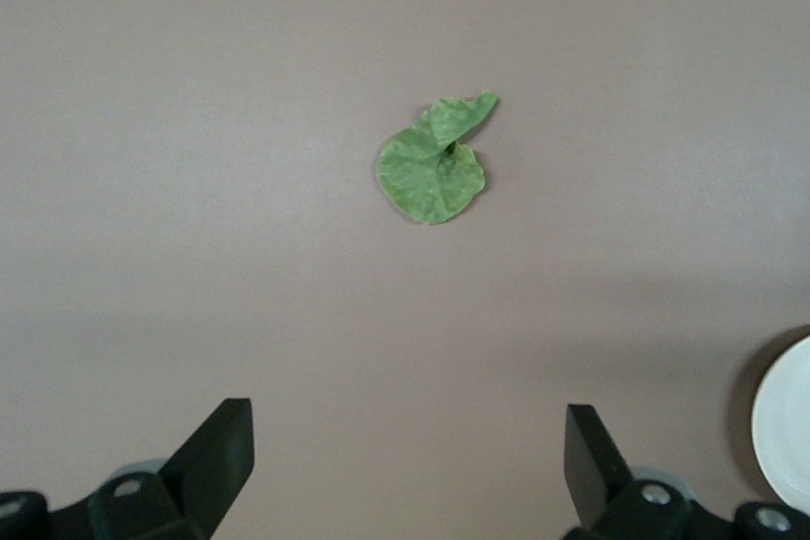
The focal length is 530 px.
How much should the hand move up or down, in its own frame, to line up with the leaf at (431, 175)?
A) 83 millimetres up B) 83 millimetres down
A
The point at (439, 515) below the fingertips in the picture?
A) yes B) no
A
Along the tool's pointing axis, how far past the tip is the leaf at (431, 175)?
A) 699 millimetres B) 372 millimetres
B
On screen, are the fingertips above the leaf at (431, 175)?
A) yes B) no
B
